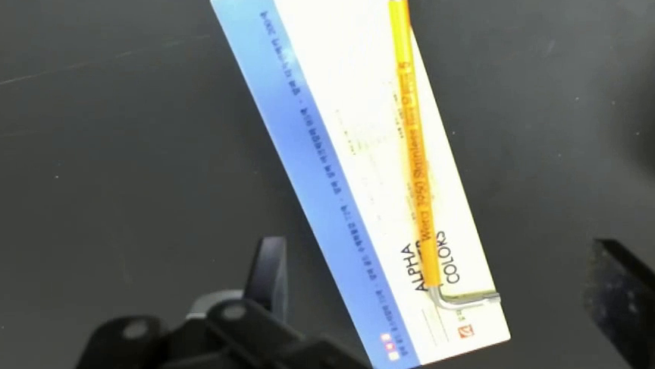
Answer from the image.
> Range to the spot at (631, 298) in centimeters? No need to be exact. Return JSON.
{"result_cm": 13}
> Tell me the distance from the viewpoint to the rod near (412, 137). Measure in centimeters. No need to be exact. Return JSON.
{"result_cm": 25}
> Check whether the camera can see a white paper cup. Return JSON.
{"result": false}
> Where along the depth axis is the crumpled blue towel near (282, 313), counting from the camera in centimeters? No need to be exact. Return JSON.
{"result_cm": null}
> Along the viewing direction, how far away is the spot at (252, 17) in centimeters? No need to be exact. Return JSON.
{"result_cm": 23}
